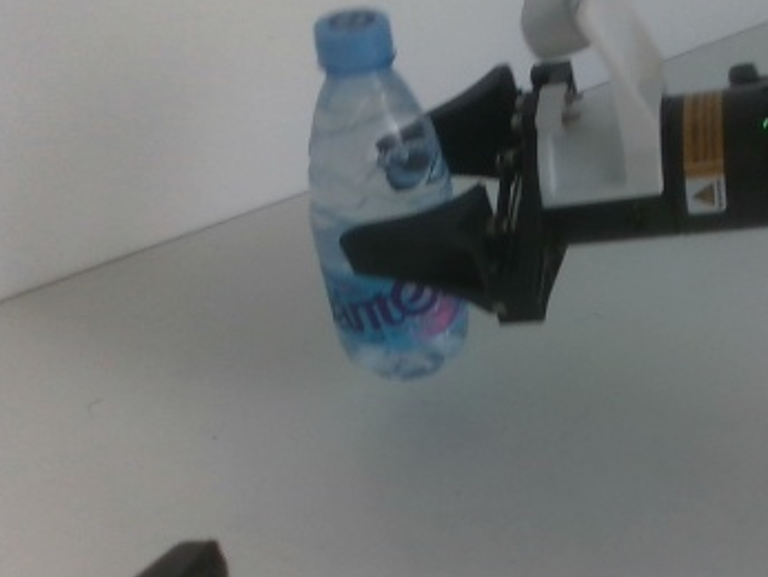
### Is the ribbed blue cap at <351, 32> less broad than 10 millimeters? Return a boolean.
False

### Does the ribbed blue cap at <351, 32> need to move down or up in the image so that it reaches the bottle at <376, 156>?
Down

